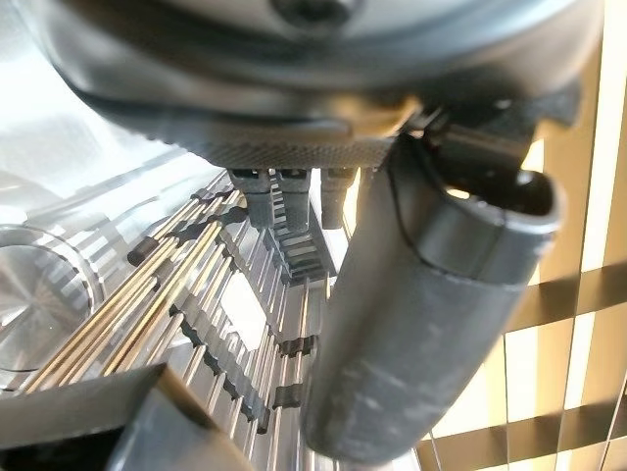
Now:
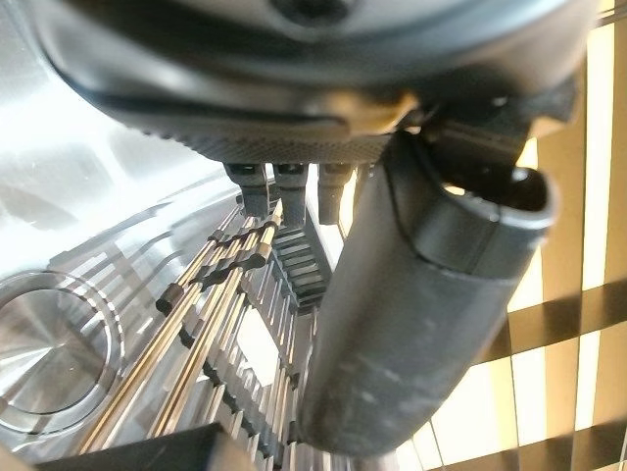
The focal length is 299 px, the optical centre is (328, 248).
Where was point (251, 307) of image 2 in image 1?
[238, 271]
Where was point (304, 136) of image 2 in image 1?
on the gripper
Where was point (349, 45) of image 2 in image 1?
on the gripper
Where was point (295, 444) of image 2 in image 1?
[281, 408]
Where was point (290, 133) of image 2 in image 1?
on the gripper
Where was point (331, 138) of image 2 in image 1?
on the gripper
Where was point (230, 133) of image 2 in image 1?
on the gripper
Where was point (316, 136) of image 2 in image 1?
on the gripper
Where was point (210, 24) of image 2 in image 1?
on the gripper
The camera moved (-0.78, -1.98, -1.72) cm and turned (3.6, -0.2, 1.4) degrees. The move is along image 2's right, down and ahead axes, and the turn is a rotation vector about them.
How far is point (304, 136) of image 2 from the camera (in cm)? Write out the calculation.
Same point in image 1: it moves with the camera, so can't triangulate
Estimated depth ≈ 6.1 cm
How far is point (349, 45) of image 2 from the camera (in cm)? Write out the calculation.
Same point in image 1: it moves with the camera, so can't triangulate
Estimated depth ≈ 4.3 cm
